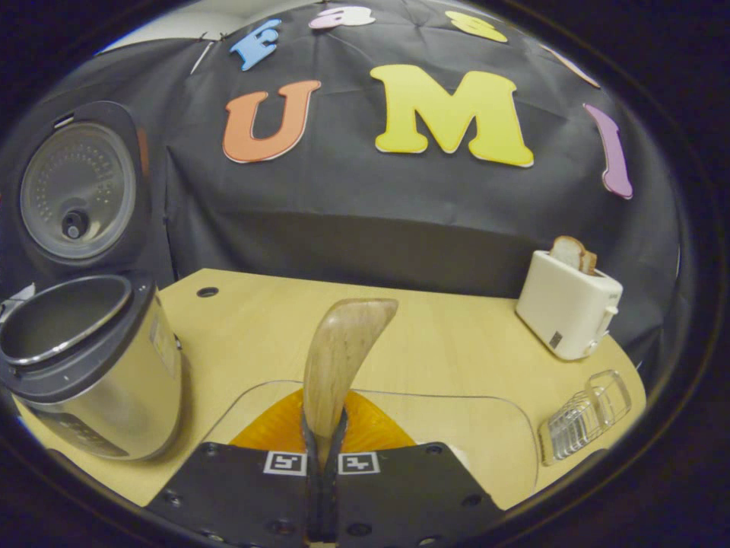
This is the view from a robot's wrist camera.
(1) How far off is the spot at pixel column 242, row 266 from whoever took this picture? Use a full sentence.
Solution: The spot at pixel column 242, row 266 is at a depth of 74.8 cm.
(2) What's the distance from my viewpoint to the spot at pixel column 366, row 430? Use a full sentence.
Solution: From where the picture was taken, the spot at pixel column 366, row 430 is about 8.8 cm away.
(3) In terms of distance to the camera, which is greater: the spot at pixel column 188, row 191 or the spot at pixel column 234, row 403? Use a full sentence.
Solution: Depth comparison of the spot at pixel column 188, row 191 and the spot at pixel column 234, row 403: the farther is the spot at pixel column 188, row 191.
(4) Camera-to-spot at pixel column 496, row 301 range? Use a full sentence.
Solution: From where the picture was taken, the spot at pixel column 496, row 301 is about 54.7 cm away.
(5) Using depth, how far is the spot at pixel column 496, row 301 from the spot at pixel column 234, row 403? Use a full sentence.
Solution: Taking depth into account, the spot at pixel column 496, row 301 and the spot at pixel column 234, row 403 are 57.9 cm apart.
